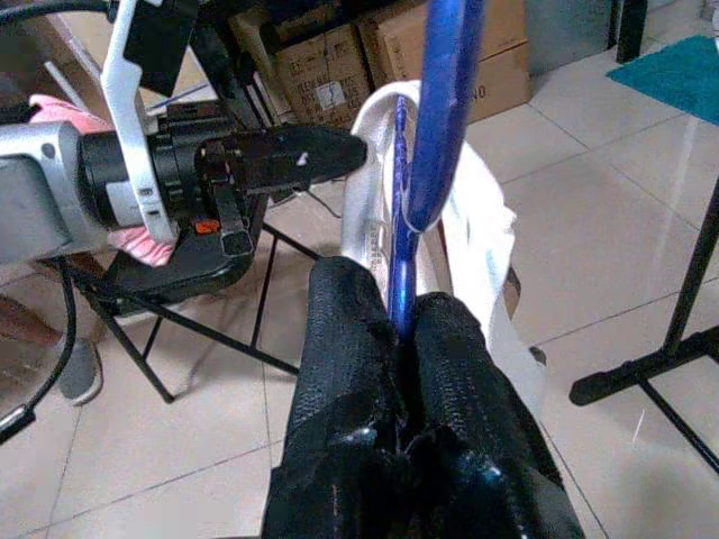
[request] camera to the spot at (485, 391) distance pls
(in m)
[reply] 0.064 m.
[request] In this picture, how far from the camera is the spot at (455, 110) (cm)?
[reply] 5.9 cm.
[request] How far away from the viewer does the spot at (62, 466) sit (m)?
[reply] 1.162 m.
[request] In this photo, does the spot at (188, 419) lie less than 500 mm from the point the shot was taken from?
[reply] No.
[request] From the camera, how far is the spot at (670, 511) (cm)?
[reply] 71.1 cm.
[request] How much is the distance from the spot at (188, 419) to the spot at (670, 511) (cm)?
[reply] 100.5 cm.
